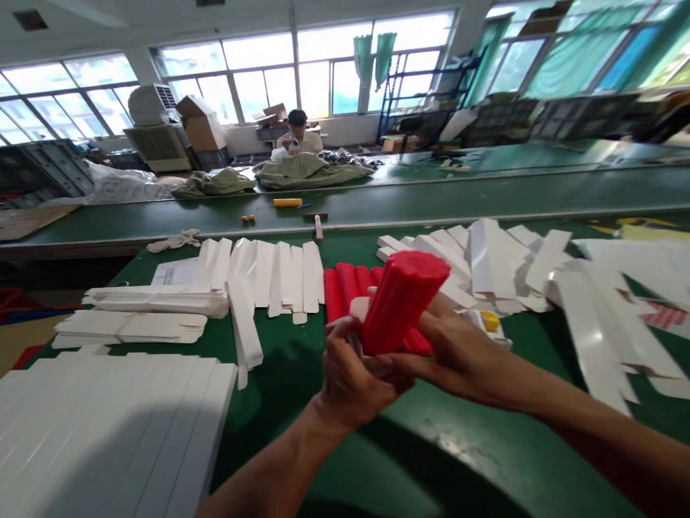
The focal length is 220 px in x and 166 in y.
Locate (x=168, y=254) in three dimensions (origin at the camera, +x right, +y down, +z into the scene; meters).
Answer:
(-0.764, -0.020, 0.817)

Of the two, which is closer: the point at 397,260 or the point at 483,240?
the point at 397,260

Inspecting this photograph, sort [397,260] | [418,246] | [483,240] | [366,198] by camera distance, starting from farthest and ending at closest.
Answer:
[366,198], [418,246], [483,240], [397,260]

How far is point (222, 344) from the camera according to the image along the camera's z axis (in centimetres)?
51.5

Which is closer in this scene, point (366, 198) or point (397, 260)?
point (397, 260)

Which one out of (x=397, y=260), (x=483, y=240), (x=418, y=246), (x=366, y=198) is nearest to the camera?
(x=397, y=260)

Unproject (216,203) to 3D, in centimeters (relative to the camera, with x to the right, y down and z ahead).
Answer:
(-91.6, -53.7, 140.9)

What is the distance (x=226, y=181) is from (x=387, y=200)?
1.118 m

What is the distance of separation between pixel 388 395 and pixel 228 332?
48.4cm

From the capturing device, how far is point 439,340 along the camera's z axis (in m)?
0.211

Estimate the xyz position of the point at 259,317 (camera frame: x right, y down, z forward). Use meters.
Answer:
(-0.241, 0.222, 0.598)

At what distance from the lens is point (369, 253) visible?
0.885m

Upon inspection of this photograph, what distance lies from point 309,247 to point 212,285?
1.305 feet

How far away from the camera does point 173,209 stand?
4.170 ft

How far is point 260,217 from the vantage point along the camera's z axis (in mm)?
1172

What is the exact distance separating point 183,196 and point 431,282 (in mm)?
1813

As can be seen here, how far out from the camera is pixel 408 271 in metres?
0.151

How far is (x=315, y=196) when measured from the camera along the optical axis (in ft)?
4.627

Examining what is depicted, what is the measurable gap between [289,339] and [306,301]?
14.1 cm

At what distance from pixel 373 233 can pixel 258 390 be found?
32.78 inches

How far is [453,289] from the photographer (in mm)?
714

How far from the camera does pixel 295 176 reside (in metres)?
1.449
